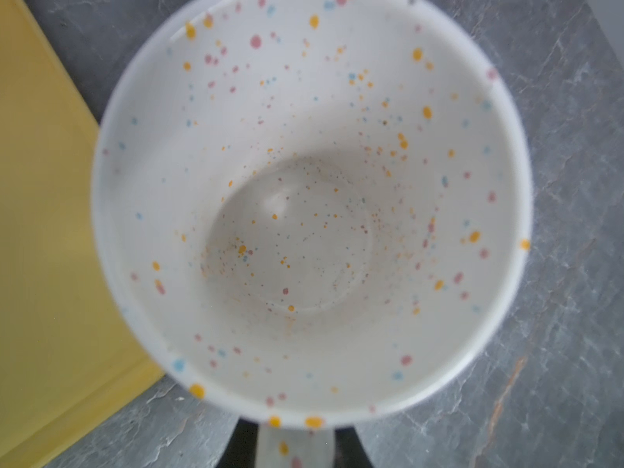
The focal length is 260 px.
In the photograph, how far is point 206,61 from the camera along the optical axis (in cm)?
6.3

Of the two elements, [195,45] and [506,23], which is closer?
[195,45]

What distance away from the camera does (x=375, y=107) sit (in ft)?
0.266

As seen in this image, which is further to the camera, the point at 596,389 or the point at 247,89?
the point at 596,389

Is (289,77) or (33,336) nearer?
(289,77)

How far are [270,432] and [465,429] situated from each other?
0.542 ft

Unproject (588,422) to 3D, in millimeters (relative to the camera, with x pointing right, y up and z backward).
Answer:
(197, -126, -198)

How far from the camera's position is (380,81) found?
0.073m

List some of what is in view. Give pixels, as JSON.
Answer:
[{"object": "mug", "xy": [312, 211]}]

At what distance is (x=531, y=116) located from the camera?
0.707 feet

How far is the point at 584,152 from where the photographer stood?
22.7 centimetres

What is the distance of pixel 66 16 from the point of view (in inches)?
5.10

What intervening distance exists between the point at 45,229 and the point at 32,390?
0.226 feet

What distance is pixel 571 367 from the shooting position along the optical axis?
0.199 metres

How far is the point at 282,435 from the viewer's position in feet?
0.206

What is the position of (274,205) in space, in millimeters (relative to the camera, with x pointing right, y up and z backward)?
(-20, 14, -133)

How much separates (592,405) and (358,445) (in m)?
0.247

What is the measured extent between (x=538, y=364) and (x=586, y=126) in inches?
7.25
